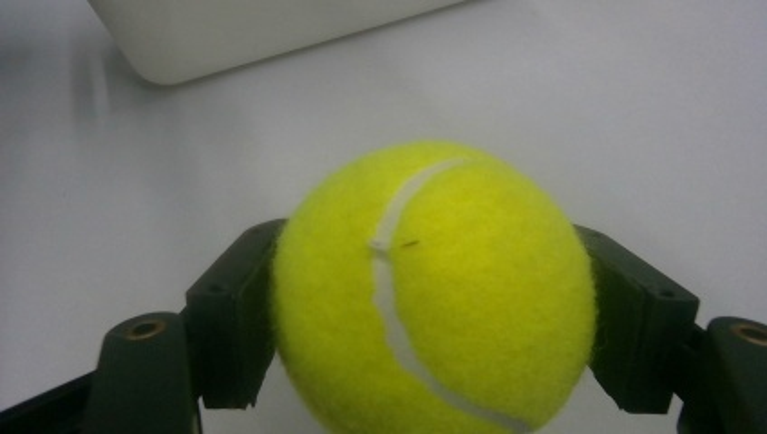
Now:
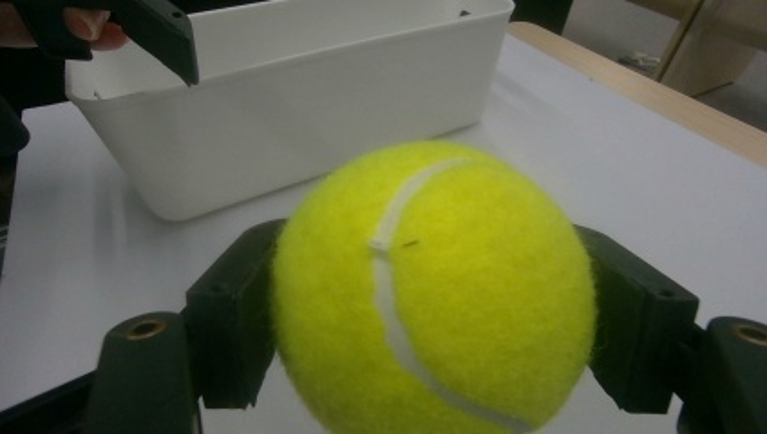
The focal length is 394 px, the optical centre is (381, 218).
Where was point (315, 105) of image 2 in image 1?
out of view
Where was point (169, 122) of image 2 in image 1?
out of view
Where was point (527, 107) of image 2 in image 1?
out of view
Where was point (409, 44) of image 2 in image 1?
out of view
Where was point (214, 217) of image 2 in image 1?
[210, 85]
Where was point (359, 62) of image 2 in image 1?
out of view
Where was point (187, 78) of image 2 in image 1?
moved
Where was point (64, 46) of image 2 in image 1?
moved
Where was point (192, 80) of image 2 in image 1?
out of view
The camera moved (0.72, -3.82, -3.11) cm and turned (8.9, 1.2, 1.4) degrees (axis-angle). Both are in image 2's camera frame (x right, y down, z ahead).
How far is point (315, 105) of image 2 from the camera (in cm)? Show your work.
Match in image 1: out of view, so can't triangulate
Depth by eye ~ 24.0 cm
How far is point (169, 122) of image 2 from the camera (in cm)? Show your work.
Match in image 1: out of view, so can't triangulate
Depth by eye ~ 20.3 cm
